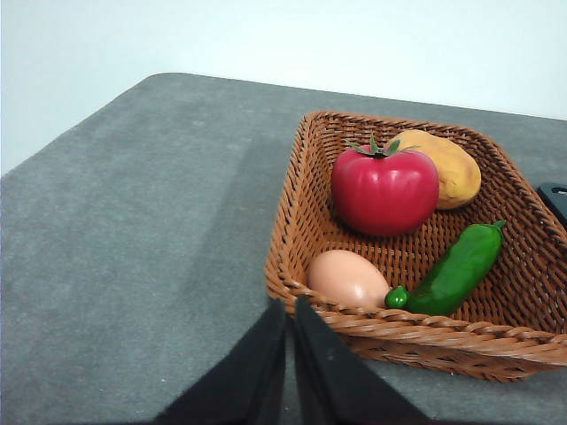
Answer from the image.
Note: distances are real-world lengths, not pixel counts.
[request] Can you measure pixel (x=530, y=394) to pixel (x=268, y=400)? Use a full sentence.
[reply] The distance of pixel (x=530, y=394) from pixel (x=268, y=400) is about 8.6 in.
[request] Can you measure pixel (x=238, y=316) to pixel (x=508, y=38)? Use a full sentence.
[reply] The distance of pixel (x=238, y=316) from pixel (x=508, y=38) is about 24.9 in.
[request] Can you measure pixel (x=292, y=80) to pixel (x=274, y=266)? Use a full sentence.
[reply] The distance of pixel (x=292, y=80) from pixel (x=274, y=266) is about 21.8 in.
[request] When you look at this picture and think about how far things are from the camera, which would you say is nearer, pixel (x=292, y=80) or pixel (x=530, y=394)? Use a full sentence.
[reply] Of pixel (x=530, y=394) and pixel (x=292, y=80), the one nearer the lens is pixel (x=530, y=394).
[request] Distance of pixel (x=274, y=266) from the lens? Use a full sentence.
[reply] Pixel (x=274, y=266) sits 8.8 in from the camera.
